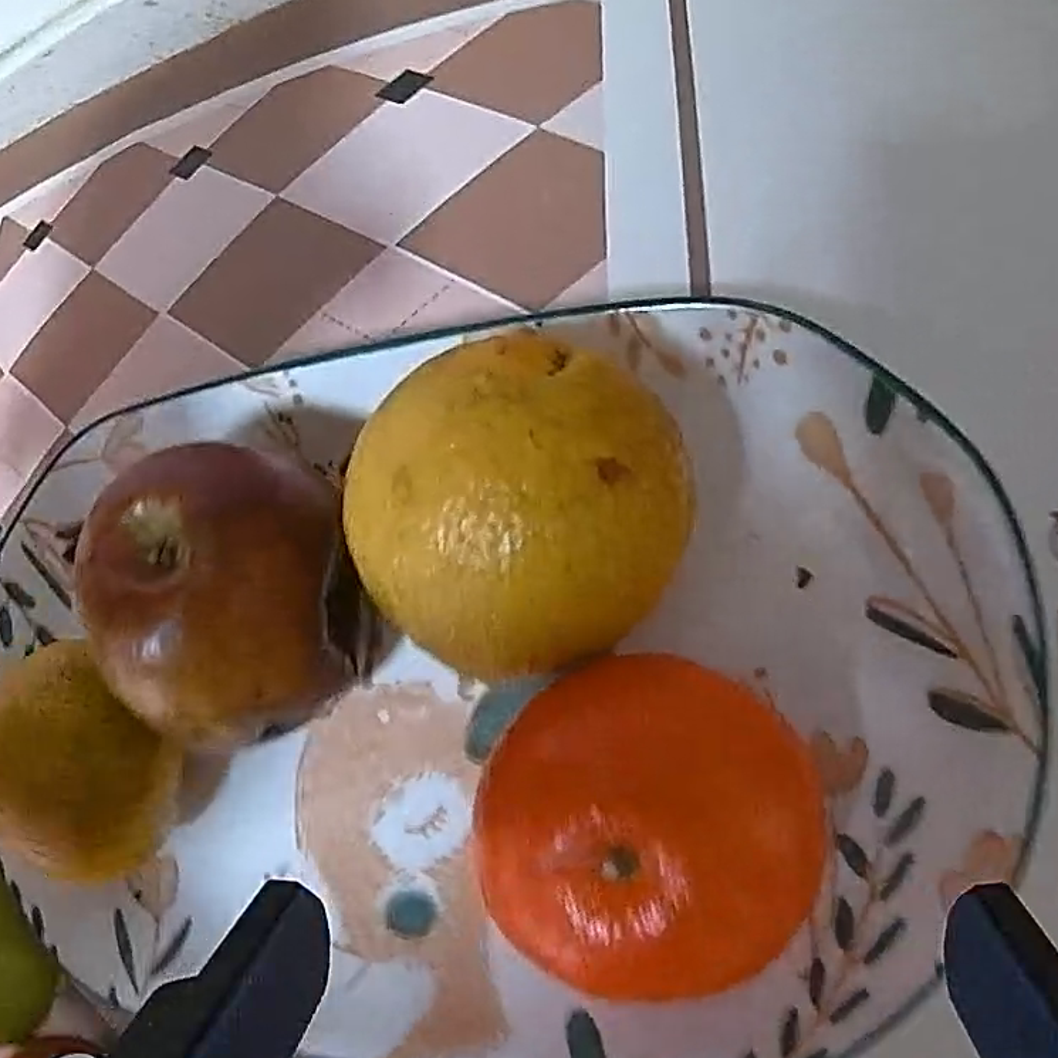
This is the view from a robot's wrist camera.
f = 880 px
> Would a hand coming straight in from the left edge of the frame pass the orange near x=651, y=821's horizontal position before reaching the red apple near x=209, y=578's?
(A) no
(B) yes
A
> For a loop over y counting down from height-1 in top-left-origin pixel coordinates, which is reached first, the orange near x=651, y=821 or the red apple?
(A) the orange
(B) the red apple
A
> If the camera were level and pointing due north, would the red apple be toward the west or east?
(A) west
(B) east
A
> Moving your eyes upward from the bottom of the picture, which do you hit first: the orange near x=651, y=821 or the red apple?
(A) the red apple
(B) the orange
B
